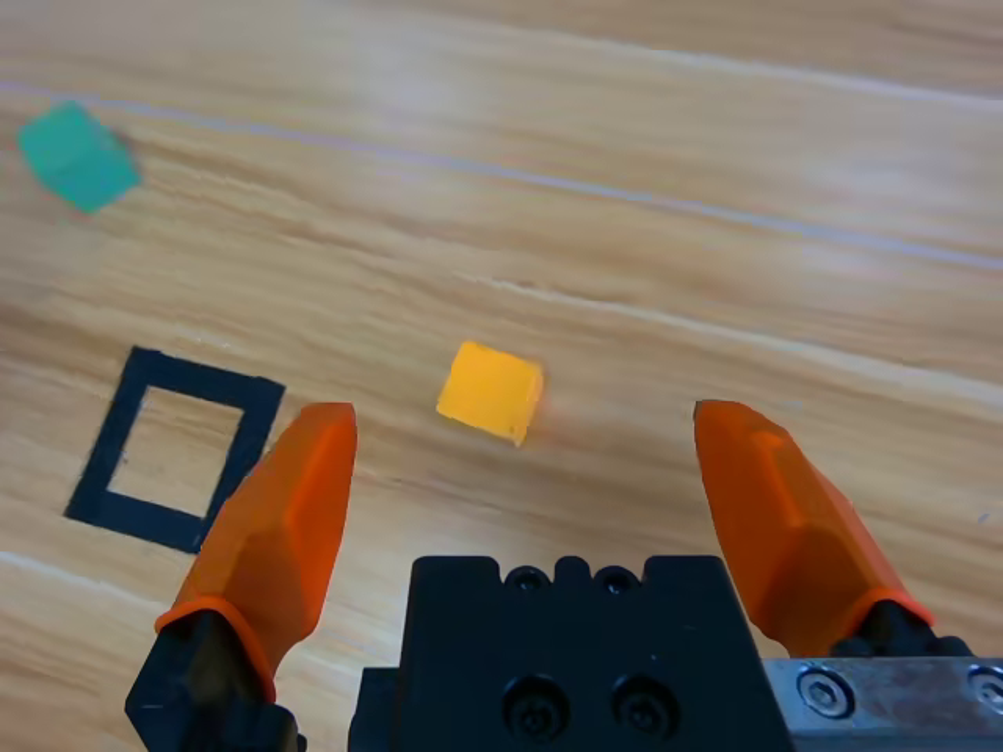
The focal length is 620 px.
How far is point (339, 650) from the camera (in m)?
0.309
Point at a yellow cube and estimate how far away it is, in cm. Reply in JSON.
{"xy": [491, 390], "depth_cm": 29.2}
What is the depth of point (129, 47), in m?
0.416
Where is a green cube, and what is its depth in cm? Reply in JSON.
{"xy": [74, 155], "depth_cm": 35.1}
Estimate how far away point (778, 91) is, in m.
0.355
